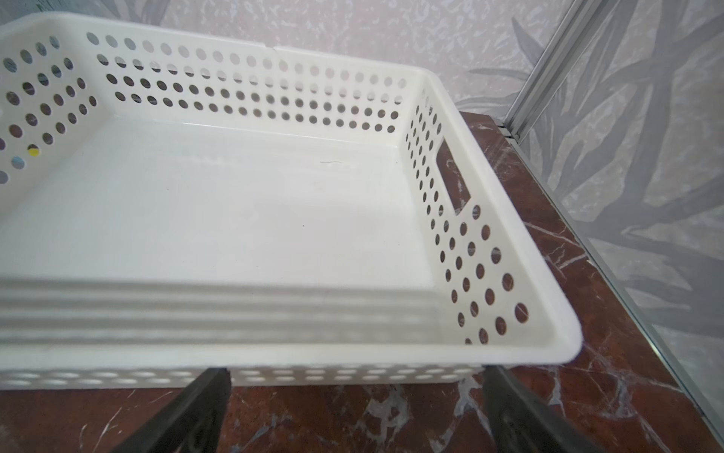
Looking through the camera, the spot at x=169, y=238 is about 0.186 m away.
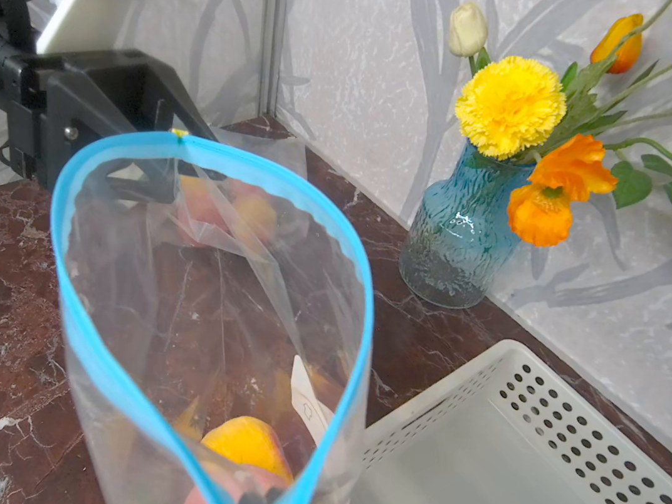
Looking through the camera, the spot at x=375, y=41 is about 0.679 m away.
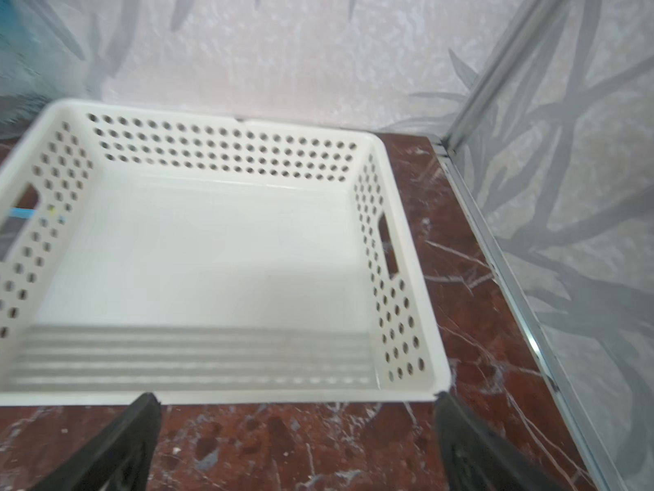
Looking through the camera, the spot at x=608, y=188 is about 0.346 m away.
